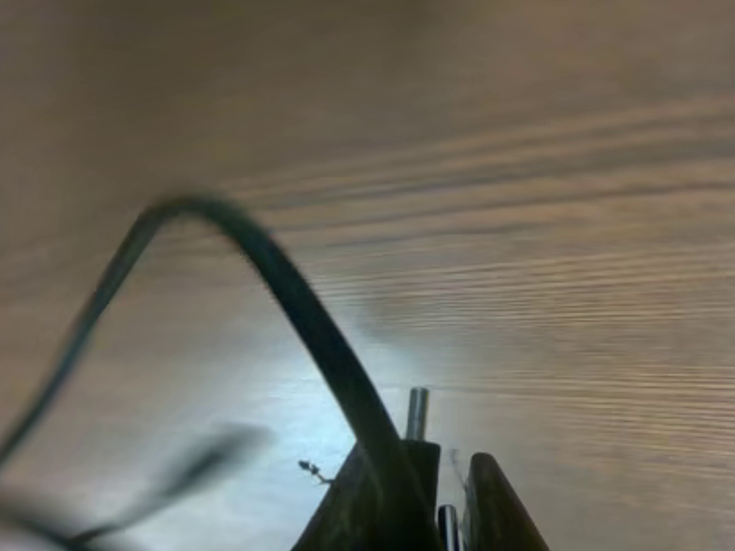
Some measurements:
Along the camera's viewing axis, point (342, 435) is 306 millimeters out.
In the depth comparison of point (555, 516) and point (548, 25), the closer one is point (548, 25).
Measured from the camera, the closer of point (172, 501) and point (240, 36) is point (240, 36).
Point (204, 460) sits 392 millimeters from the camera.
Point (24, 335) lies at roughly 485 millimeters from the camera.
